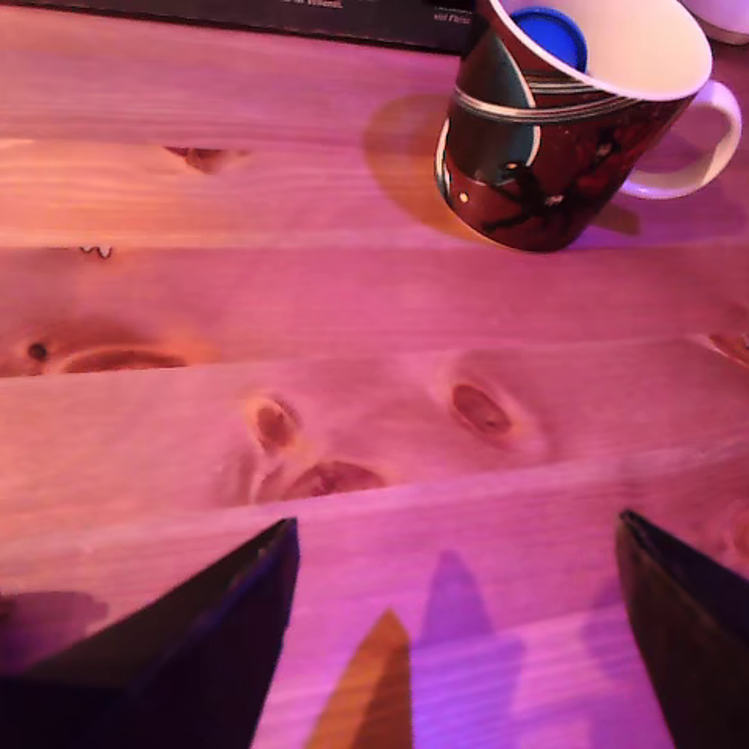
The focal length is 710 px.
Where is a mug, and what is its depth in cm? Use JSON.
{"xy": [543, 139], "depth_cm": 22.8}
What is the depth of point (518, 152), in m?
0.236
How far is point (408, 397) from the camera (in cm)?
22.7
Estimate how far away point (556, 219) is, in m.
0.260
